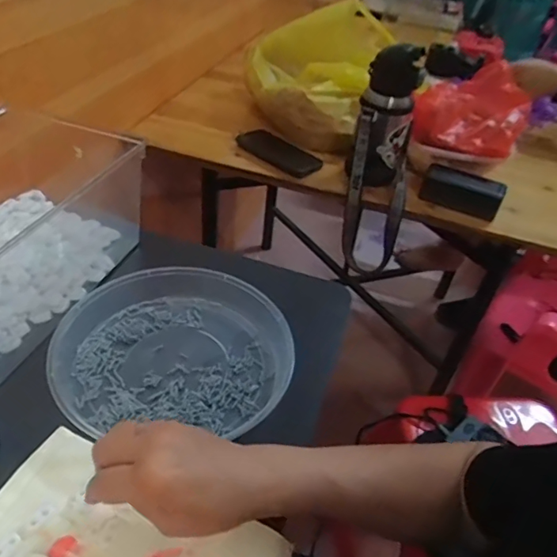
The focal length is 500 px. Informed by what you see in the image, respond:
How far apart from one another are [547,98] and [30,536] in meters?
1.194

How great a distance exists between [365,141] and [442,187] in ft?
0.507

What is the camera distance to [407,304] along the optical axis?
72.85 inches

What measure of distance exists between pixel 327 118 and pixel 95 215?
47.7 cm

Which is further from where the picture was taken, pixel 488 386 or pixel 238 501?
pixel 488 386

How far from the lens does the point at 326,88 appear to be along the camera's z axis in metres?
0.943

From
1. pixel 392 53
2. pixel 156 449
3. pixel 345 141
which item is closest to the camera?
pixel 156 449

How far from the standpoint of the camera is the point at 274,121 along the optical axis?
1.017m

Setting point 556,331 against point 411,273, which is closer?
point 556,331

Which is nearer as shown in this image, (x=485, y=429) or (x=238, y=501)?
(x=238, y=501)

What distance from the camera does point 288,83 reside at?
41.22 inches

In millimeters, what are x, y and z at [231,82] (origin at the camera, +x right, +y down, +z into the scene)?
(-115, -477, 1218)

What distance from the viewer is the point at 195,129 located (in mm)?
1002

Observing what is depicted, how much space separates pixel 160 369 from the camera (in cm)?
52.3

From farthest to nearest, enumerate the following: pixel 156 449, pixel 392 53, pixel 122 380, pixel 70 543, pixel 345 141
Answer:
pixel 345 141, pixel 392 53, pixel 122 380, pixel 70 543, pixel 156 449

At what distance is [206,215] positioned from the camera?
1.233 m

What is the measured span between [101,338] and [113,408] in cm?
9.4

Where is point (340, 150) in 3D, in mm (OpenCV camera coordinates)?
(120, -247, 968)

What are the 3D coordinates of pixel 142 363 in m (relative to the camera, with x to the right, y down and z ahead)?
(-0.143, 0.089, 0.526)

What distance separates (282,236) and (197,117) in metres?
0.731

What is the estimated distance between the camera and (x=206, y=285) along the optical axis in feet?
1.960

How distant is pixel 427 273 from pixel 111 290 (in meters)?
1.413

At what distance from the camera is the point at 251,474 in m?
0.361
